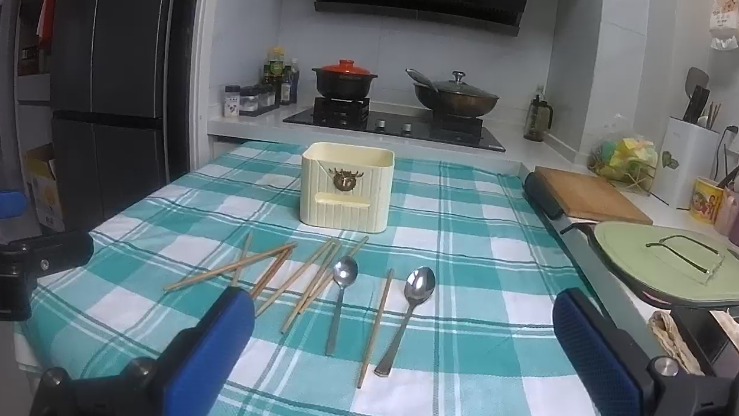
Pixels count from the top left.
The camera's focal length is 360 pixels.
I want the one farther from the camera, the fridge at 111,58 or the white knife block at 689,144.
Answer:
the fridge
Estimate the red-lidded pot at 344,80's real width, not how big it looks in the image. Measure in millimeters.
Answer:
approximately 207 millimeters
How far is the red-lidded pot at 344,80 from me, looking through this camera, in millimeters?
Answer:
approximately 1256 millimeters
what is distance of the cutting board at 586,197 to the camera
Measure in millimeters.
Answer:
approximately 736 millimeters
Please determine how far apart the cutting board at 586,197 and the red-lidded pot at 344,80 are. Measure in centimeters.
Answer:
approximately 90.1 centimeters
